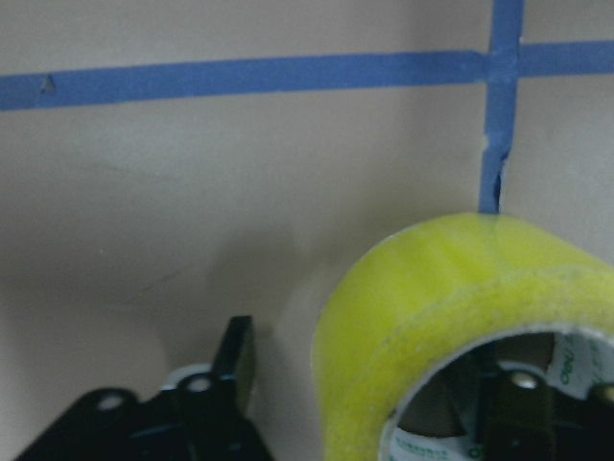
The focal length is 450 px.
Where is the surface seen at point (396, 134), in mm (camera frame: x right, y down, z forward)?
(26, -30, 143)

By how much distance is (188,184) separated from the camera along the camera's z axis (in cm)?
14.3

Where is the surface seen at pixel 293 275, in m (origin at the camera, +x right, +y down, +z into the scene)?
(-0.008, 0.016, 0.156)

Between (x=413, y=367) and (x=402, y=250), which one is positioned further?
(x=402, y=250)

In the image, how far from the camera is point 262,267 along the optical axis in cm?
15.4

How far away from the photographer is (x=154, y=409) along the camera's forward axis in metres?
0.101

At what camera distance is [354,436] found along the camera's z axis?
11.7 centimetres

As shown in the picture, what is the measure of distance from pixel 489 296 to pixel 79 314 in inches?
5.21

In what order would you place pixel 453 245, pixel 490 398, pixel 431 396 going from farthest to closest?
pixel 431 396
pixel 453 245
pixel 490 398

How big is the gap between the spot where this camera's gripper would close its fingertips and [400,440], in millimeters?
51

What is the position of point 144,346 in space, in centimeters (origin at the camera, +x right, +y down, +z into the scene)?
(-6.1, 4.2, 16.0)

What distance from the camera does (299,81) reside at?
0.136 meters

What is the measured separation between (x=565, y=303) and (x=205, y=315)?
111mm

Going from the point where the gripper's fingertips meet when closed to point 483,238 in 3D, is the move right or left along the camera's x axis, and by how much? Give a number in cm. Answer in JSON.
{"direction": "right", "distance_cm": 3.8}

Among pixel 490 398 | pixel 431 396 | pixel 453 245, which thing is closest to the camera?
pixel 490 398

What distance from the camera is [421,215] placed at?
15.2cm

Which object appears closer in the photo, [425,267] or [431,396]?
[425,267]

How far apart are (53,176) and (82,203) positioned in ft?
0.038

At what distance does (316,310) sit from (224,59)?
8.9 cm

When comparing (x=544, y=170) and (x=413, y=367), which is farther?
(x=544, y=170)

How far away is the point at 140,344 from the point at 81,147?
0.070 m

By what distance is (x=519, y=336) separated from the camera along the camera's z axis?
168mm

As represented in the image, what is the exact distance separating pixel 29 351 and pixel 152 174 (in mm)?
80

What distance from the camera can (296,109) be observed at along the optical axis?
0.139m

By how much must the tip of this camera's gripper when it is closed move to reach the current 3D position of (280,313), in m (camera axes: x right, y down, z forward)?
(-0.024, -0.009, 0.001)

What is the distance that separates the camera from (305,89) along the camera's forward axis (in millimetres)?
137

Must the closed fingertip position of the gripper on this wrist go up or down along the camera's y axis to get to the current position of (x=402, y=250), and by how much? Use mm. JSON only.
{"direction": "up", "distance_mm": 32}
